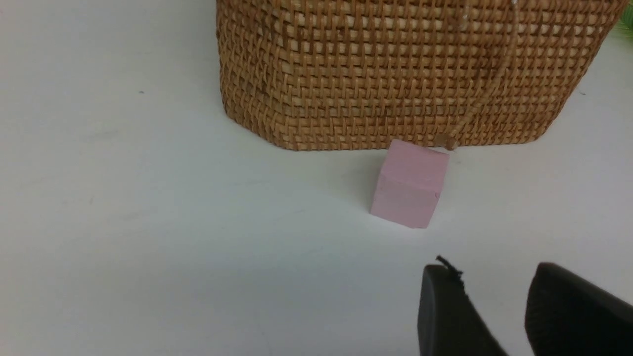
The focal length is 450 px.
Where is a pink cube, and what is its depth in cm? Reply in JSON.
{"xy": [416, 164], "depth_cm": 25.2}
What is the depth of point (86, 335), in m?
0.203
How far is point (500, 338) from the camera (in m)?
0.221
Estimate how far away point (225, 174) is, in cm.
28.2
